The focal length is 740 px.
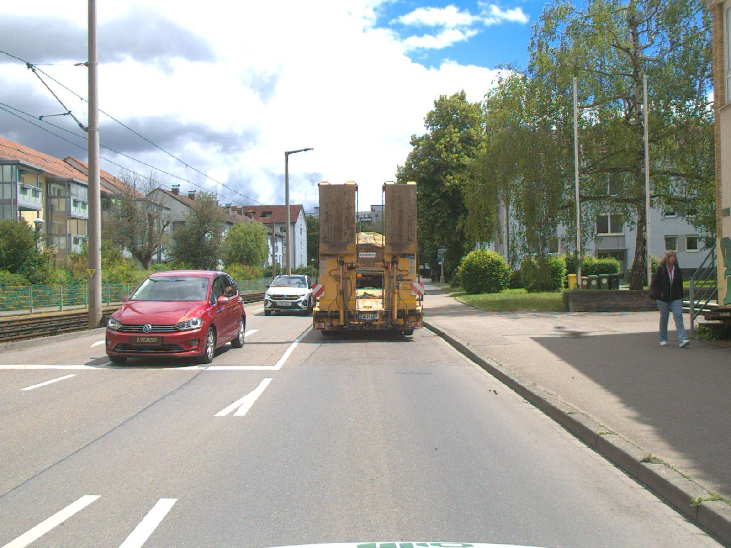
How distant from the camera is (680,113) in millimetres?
27809

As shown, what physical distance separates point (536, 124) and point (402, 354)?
15686mm

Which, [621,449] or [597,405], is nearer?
[621,449]

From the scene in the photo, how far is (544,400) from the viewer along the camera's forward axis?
8982 millimetres

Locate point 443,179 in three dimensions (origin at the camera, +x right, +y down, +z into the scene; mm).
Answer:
(6655, -7648, 62681)

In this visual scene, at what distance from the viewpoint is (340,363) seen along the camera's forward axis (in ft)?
43.7

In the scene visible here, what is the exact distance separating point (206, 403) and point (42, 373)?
4320 mm

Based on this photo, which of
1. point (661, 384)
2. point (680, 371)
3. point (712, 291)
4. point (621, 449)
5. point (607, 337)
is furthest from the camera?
point (607, 337)

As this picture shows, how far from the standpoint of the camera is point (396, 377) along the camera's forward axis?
11.6 meters

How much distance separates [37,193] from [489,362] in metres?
42.6

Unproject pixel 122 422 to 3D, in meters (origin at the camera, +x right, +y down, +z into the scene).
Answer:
(-2.63, 1.54, 8.04)

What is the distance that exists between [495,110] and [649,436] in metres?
26.8

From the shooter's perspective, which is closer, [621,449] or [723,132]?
[621,449]

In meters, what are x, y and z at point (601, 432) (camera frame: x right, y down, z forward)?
(2.25, 1.44, 7.00)

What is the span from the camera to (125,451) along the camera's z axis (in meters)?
6.58

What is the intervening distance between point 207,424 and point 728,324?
10701 mm

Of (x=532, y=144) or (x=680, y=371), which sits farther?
(x=532, y=144)

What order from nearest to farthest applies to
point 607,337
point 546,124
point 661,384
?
point 661,384 → point 607,337 → point 546,124

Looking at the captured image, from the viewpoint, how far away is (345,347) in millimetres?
16028

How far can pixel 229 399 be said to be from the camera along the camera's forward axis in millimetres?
9421

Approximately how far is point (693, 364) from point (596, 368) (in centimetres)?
147

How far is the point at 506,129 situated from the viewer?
30293mm

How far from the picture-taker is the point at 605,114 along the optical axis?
29567mm
